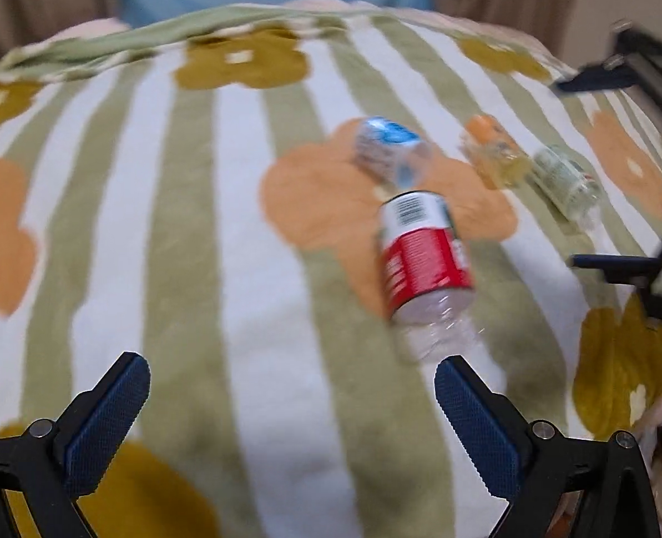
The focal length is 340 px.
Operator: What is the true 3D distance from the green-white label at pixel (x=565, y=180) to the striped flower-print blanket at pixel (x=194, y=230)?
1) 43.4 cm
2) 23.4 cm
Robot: 1
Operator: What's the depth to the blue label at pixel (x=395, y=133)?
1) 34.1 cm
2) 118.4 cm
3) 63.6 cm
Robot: 1
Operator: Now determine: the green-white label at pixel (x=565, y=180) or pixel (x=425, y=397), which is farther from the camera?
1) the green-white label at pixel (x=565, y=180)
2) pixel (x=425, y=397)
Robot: 1
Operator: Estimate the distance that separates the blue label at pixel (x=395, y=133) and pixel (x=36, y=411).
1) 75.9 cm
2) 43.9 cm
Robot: 2
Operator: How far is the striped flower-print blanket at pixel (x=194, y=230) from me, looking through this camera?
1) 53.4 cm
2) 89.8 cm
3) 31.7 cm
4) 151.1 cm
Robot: 3
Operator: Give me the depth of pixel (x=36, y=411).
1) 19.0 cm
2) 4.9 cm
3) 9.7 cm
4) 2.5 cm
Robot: 1
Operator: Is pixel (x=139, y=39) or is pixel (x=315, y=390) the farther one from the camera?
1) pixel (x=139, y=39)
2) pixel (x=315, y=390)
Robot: 1
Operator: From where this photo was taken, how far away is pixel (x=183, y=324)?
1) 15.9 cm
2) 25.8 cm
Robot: 2
